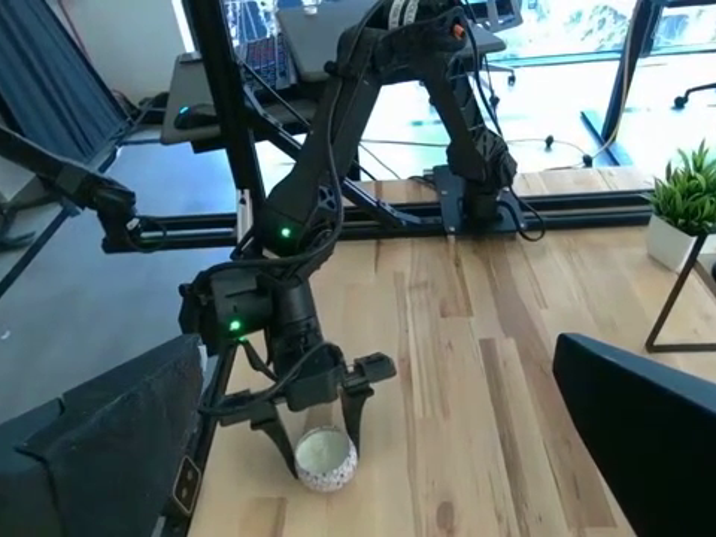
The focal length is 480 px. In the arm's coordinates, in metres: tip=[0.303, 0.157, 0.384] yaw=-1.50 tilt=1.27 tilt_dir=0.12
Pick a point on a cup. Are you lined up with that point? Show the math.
Cup: at (322, 457)
Going straight down, the gripper lands: below the picture
Gap right in the picture ≈ -0.089 m
Gap up in the picture ≈ 0.193 m
Picture right, in the arm's axes = (cos(yaw), sin(yaw)) = (cos(-1.50), sin(-1.50)) = (0.071, -0.997)
Picture up, in the arm's axes = (-sin(yaw), cos(yaw)) = (0.997, 0.071)
Move = gap right × picture right + gap up × picture up = -0.089 × (0.071, -0.997) + 0.193 × (0.997, 0.071) = (0.186, 0.102) m
New position = tip + move = (0.303, 0.157) + (0.186, 0.102) = (0.489, 0.259) m
Length of the move = √(0.186² + 0.102²) = 0.212 m
Lined up (within 0.02 m)? 0.212 ≥ 0.02, so no
